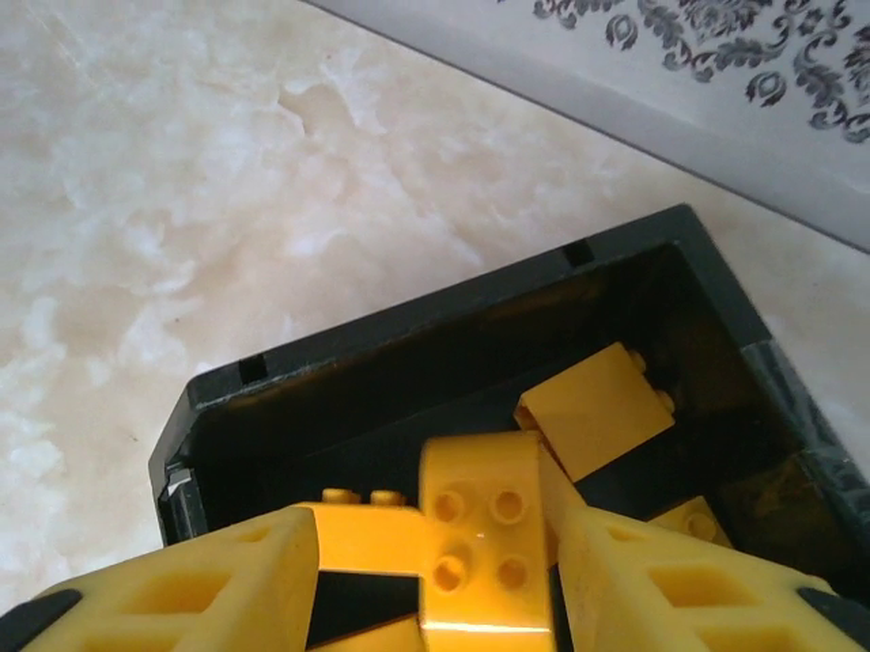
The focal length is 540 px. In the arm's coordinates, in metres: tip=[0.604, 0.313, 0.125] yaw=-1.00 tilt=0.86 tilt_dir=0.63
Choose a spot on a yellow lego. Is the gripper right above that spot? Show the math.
Yellow lego: at (596, 410)
Where the gripper would land: (451, 543)
Offset right in the image ≈ 0.046 m
Offset up in the image ≈ 0.040 m
Image right, in the arm's axes = (cos(yaw), sin(yaw)) = (cos(-1.00), sin(-1.00)) = (0.540, -0.841)
Image up, in the arm's axes = (-sin(yaw), cos(yaw)) = (0.841, 0.540)
Move = offset right · image right + offset up · image up = 0.046 · (0.540, -0.841) + 0.040 · (0.841, 0.540) = (0.058, -0.017) m
Goal = tip + move = (0.604, 0.313) + (0.058, -0.017) = (0.662, 0.296) m
Distance to move = √(0.058² + (-0.017)²) = 0.060 m
Lined up (within 0.02 m)? 0.060 ≥ 0.02, so no
